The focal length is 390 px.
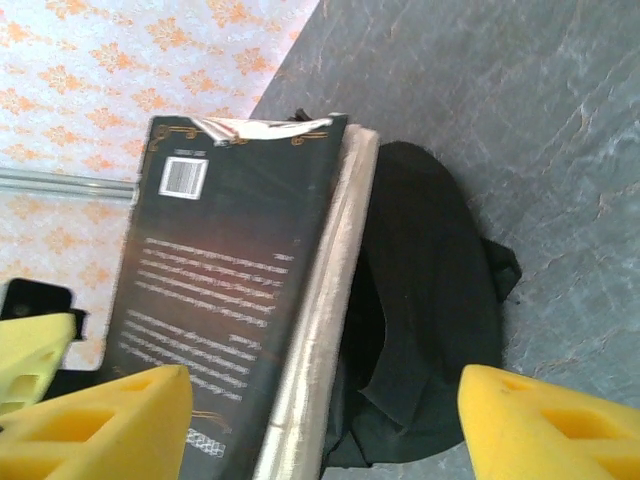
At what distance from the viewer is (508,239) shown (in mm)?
274

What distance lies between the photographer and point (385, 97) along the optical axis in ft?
1.28

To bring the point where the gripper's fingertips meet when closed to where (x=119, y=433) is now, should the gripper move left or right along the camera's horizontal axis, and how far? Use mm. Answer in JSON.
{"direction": "left", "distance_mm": 34}

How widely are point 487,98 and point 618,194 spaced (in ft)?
0.39

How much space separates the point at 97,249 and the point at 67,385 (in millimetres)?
642

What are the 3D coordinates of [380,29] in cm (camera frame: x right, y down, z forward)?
(5.8, -21.5, 40.3)

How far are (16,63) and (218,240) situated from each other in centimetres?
57.1

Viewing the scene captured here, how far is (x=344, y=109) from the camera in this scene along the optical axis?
1.478 ft

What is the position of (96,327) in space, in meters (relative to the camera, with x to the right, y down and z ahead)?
(-0.438, 0.175, 0.746)

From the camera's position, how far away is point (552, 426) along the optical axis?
0.209 ft

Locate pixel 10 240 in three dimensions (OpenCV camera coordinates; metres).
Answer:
(-0.590, 0.007, 0.728)

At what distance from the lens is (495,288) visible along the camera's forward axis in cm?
26.9

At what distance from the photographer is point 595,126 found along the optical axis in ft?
0.76

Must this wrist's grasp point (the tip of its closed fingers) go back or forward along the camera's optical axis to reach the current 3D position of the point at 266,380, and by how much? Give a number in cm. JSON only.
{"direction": "forward", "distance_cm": 7.7}

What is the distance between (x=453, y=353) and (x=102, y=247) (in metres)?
0.78

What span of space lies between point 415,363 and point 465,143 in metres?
0.18

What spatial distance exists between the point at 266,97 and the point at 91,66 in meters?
0.26

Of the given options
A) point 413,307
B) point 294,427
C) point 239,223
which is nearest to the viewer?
point 294,427

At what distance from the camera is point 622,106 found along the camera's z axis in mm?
219

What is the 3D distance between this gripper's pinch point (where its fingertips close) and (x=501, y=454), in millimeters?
39

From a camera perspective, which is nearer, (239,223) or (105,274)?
(239,223)

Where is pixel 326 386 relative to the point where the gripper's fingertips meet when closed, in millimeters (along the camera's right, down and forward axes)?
(1, 32, 82)

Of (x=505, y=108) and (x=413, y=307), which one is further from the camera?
(x=505, y=108)

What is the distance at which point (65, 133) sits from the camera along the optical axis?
68.8 cm

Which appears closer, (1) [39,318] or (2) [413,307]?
(1) [39,318]

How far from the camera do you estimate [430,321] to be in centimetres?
24.0

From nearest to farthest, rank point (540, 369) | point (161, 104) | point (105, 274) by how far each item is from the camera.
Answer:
point (540, 369) < point (161, 104) < point (105, 274)
